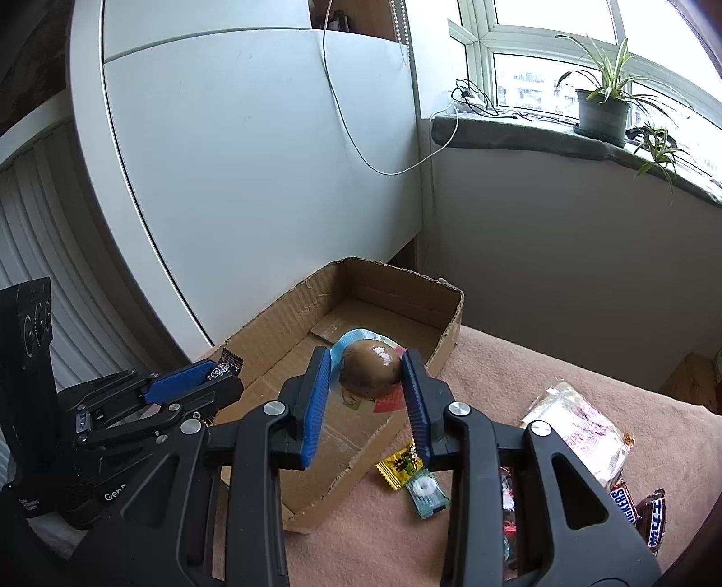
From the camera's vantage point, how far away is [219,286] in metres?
0.335

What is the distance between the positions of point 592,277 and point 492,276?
0.288 metres

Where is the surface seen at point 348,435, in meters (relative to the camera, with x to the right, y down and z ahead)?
(-0.013, 0.133, 0.222)

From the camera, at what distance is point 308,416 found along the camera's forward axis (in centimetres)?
7.4

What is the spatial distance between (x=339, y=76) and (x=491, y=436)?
20.00 inches

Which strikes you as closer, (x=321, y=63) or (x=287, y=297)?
(x=287, y=297)

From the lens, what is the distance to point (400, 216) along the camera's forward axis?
0.668 m

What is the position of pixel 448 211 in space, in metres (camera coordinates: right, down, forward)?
(0.229, -0.198, 0.700)

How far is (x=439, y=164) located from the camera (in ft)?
2.094

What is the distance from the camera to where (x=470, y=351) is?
279 millimetres

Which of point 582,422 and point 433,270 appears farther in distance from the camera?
point 433,270

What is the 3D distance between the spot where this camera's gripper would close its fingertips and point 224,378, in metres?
0.087

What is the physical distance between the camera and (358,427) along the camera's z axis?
8.96 inches

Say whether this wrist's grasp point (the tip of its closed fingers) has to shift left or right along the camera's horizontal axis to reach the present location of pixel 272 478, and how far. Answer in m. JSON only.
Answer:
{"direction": "left", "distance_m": 0.022}

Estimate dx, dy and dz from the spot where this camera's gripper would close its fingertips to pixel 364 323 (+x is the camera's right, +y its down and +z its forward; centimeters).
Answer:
(0.1, 0.9, 20.1)

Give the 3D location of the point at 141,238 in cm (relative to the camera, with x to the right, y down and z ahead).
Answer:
(-23.6, -5.0, 22.4)

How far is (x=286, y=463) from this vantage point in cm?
6.2

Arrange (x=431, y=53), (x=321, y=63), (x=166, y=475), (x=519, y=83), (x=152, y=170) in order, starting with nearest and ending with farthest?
(x=166, y=475), (x=152, y=170), (x=321, y=63), (x=431, y=53), (x=519, y=83)

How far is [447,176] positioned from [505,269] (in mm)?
288

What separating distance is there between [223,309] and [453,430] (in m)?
0.353

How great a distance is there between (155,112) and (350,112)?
331 millimetres

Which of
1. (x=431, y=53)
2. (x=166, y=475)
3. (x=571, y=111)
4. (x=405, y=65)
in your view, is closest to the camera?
(x=166, y=475)

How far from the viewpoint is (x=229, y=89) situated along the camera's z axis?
24.9 centimetres

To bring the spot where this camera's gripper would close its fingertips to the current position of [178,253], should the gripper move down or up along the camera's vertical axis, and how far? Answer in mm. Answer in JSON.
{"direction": "up", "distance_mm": 73}

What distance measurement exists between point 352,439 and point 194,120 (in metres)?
0.371

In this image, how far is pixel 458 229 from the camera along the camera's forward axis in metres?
0.710

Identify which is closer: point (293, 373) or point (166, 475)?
point (166, 475)
